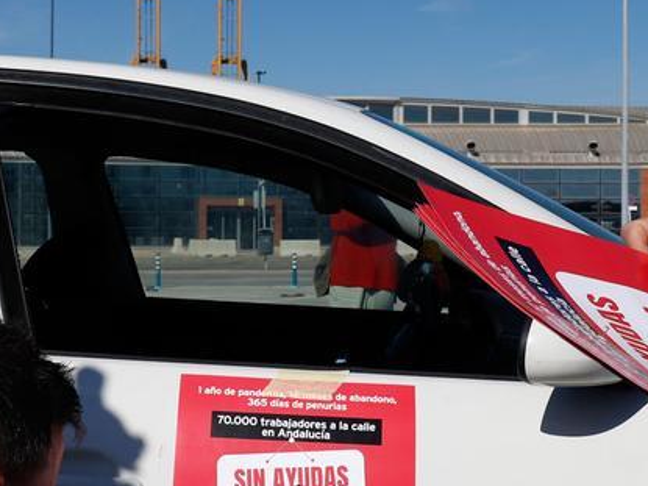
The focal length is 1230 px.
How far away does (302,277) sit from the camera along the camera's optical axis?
9.88 ft

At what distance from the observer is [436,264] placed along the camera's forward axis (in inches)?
99.2

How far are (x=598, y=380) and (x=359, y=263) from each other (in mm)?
1005

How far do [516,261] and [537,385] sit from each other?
2.00ft

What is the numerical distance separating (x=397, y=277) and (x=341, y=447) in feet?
2.85

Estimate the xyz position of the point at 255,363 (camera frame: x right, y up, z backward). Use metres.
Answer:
(-0.11, -0.19, -1.97)

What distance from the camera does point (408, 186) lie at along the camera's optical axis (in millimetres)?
2088

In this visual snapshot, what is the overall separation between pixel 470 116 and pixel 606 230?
56140mm

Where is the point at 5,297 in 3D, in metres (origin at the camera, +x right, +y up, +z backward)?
(-0.51, -0.09, -1.95)

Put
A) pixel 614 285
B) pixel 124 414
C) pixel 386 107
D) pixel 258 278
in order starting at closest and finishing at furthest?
pixel 614 285 < pixel 124 414 < pixel 258 278 < pixel 386 107

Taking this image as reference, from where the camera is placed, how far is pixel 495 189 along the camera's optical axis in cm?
213

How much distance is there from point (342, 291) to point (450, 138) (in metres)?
43.9

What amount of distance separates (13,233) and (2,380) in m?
0.72

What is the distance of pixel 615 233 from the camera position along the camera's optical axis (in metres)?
2.45

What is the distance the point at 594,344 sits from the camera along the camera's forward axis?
1111mm

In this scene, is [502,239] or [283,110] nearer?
[502,239]

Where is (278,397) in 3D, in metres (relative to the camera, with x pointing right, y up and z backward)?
(-0.07, -0.24, -1.87)

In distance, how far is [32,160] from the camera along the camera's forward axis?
2.95m

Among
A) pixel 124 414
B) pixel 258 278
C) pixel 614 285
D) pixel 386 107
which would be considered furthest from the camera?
pixel 386 107

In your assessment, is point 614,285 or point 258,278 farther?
point 258,278

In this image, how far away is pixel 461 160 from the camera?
221 cm

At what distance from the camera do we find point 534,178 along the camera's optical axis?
41.1 meters
